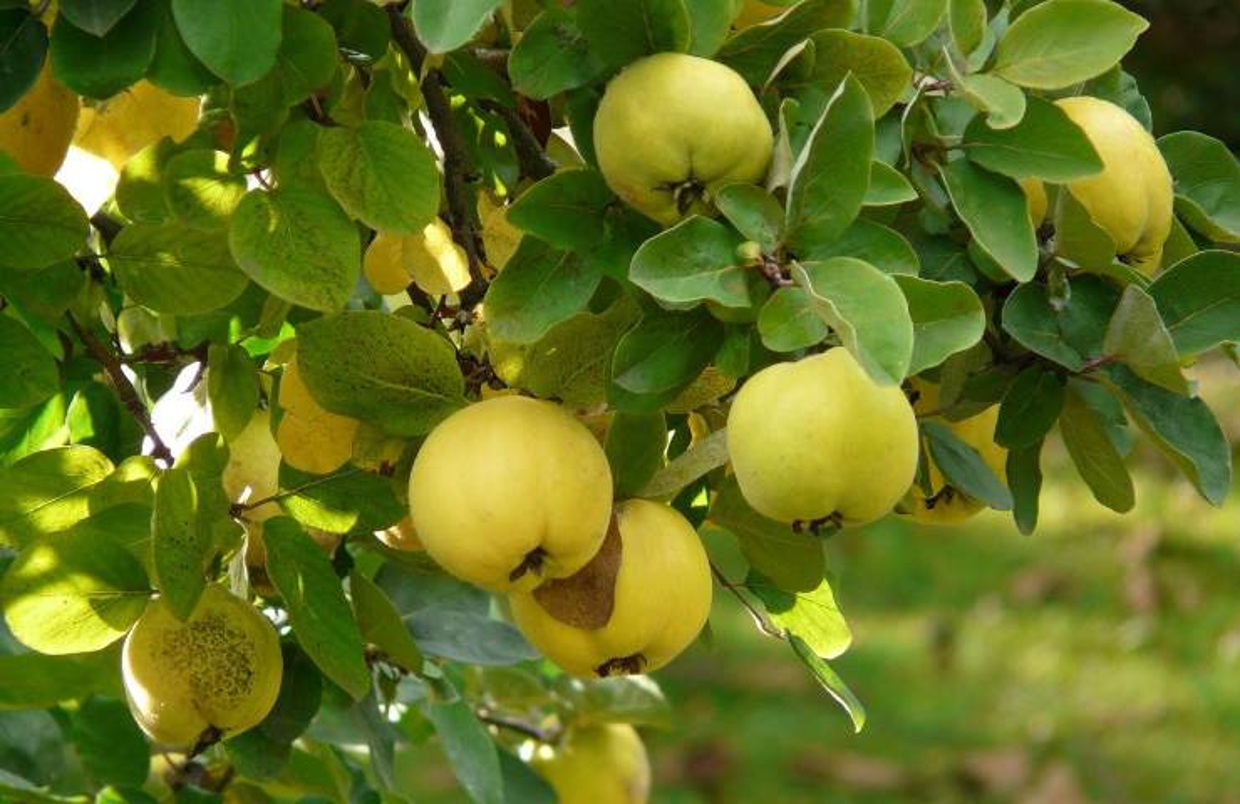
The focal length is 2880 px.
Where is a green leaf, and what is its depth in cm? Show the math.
Pixel: (315, 605)
Endpoints: (273, 520), (361, 697)
Size in the image = √((361 - 273)² + (697 - 520)²) = 198 px
Real size ≈ 8.0 cm
Depth = focal length × real size / size in the image = 2880 × 8.0 / 198 = 116.4 cm
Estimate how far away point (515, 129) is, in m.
1.216
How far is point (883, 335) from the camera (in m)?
0.990
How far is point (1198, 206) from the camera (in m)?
1.215
